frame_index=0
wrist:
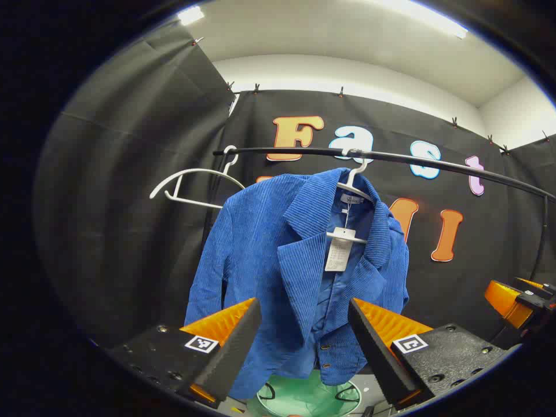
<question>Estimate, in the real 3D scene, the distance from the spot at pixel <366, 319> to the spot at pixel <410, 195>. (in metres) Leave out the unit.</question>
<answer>0.749</answer>
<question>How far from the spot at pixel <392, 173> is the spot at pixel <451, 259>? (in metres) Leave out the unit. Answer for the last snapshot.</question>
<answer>0.544</answer>
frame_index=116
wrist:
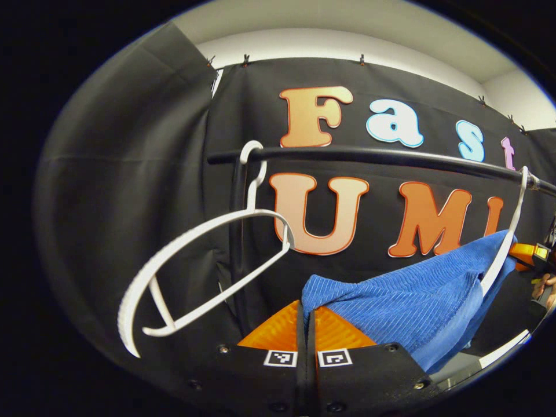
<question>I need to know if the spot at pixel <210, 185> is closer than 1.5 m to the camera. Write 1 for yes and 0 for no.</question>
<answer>1</answer>
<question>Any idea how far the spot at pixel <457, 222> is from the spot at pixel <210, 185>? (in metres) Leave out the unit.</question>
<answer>1.018</answer>
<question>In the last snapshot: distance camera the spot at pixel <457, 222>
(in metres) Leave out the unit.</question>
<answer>0.467</answer>
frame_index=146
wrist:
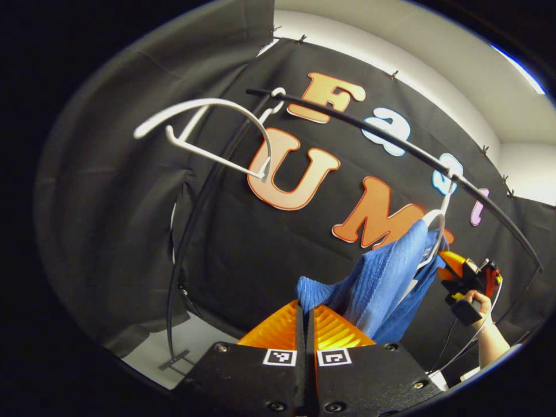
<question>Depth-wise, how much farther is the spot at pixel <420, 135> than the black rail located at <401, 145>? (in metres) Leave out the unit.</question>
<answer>0.442</answer>
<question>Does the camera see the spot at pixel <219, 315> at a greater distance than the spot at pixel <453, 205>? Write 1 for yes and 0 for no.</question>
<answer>1</answer>
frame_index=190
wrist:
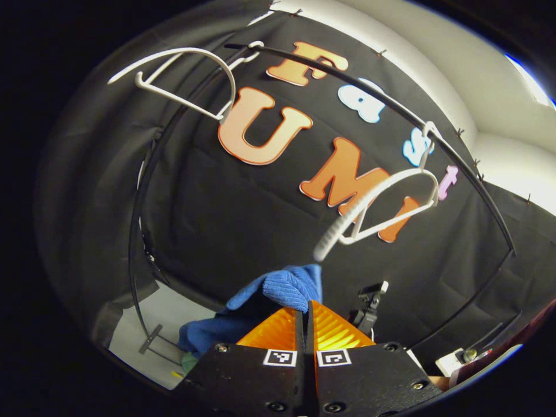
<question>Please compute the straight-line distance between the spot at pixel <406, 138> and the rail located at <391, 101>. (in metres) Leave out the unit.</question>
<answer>0.672</answer>
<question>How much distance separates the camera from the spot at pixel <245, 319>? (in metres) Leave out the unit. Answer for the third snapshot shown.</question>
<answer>0.904</answer>
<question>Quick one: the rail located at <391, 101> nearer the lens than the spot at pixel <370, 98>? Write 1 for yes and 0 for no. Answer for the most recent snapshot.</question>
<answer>1</answer>
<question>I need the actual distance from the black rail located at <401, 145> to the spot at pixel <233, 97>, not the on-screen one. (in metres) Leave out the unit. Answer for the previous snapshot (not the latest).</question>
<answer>0.820</answer>
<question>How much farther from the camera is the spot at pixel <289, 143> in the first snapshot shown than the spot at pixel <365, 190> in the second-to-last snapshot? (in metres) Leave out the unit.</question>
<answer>0.151</answer>
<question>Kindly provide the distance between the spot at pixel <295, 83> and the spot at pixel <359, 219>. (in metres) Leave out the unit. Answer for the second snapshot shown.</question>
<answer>0.710</answer>
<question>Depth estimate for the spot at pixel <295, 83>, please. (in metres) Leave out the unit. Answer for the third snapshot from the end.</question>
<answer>0.646</answer>
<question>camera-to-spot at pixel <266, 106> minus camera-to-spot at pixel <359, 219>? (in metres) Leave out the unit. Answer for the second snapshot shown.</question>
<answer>0.103</answer>
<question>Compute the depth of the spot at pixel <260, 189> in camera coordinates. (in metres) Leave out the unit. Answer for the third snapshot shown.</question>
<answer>0.745</answer>
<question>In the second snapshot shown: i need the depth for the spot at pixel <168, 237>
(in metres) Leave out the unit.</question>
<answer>0.543</answer>
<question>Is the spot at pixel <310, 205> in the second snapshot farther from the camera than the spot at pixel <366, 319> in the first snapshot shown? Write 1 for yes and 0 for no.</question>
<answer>1</answer>
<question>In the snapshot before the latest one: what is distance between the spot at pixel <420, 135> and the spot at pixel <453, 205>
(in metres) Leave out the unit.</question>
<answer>0.464</answer>
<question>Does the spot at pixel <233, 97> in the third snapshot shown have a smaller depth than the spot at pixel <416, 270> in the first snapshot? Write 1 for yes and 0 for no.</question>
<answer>0</answer>
